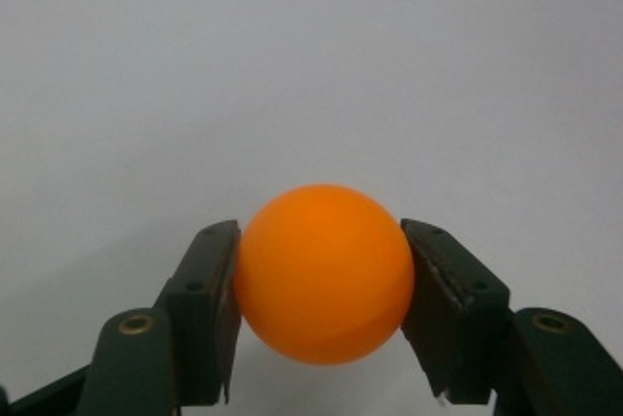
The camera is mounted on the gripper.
- Check whether the width of the orange ball is under 0.02 m.
- no
